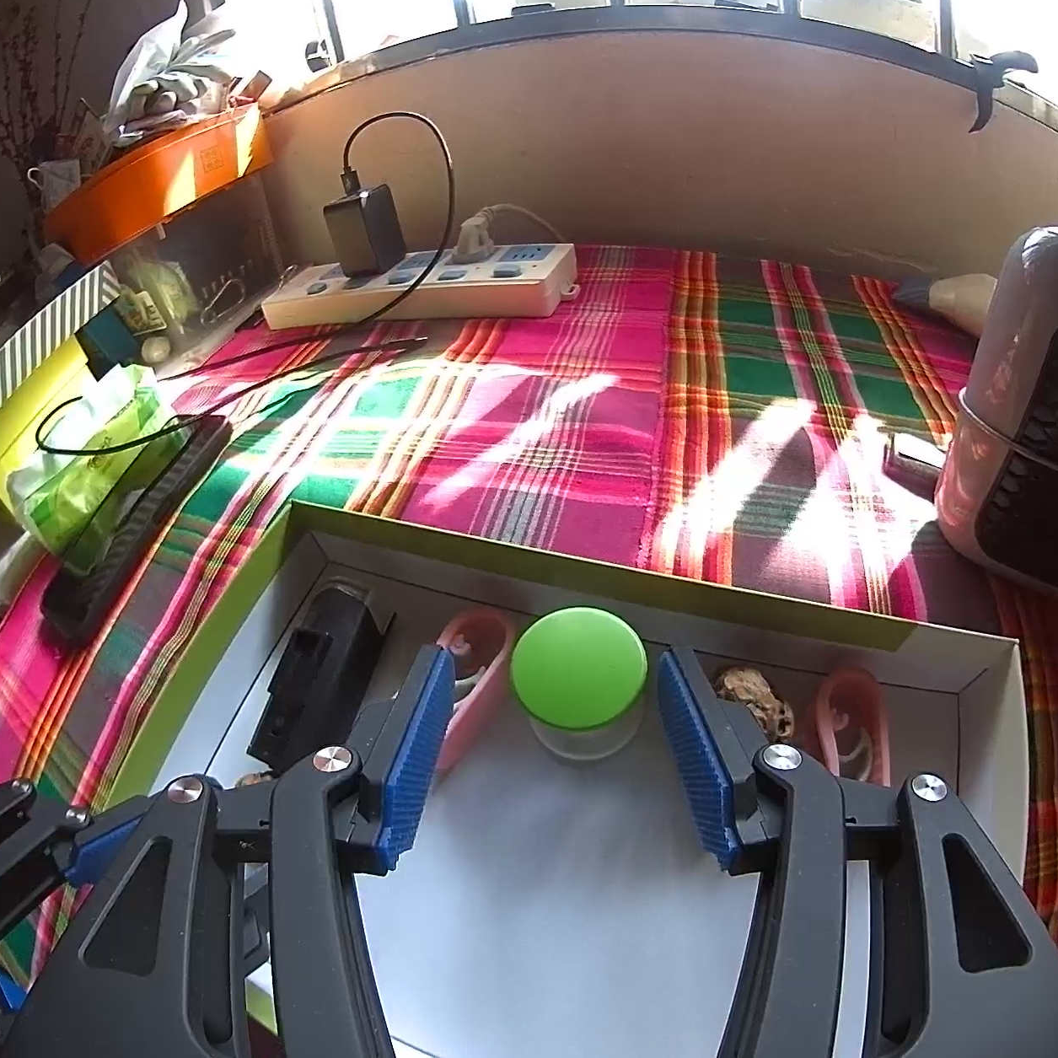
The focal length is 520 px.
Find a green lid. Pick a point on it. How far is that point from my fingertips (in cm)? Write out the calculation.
Where the fingertips would meet: at (554, 670), depth ≈ 12.9 cm
Green lid: at (580, 663), depth ≈ 12.1 cm
Forward = object depth - fingertip depth = 12.1 - 12.9 = -0.8 cm
Right of the fingertips ≈ 0.6 cm
Down from the fingertips ≈ -0.4 cm
Straight-line distance = √(forward² + right² + down²) = √((-0.8)² + 0.6² + (-0.4)²) = 1.1 cm
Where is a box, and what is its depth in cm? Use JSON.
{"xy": [556, 911], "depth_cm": 10.7}
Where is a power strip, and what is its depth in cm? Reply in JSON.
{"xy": [519, 279], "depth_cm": 29.2}
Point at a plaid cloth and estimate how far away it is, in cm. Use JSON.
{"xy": [692, 416], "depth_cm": 22.5}
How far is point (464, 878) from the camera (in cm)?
11.5
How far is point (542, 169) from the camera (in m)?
0.373
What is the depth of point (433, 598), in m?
0.173
